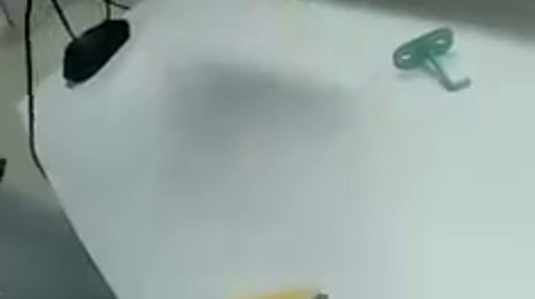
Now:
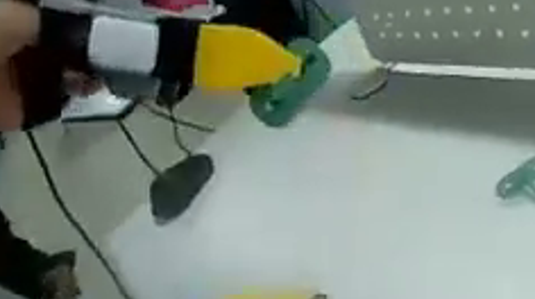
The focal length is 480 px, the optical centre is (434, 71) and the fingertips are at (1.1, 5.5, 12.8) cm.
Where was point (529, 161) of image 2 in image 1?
[430, 34]
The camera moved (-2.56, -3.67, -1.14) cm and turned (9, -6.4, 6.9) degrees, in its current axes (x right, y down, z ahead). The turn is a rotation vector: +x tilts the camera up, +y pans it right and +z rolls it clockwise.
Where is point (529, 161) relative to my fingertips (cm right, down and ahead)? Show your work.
Same point in image 1: (430, 34)
Lens distortion: small
With the camera's turn undone = (430, 34) rotated by (-9, 6.4, -6.9) degrees = (484, 107)
Shift in y = 107 - 161 = -54 px
Pixels from centre = 107 - 71 = 36 px
Depth = (focal length · move down - pixels from centre · move ahead) / shift = (480 · (-3.67) - 36 · (-1.14)) / (-54) = (-1761.6 - (-41.04)) / (-54) = -1720.56 / (-54) = 31.9 cm
Right of the camera ≈ 6.4 cm
Down from the camera ≈ 6.2 cm
From the fingertips = (right, down, depth) - fingertips = (6.4, 6.2, 31.9) - (1.1, 5.5, 12.8) = (5.3, 0.7, 19.1) cm
Between the fingers? no
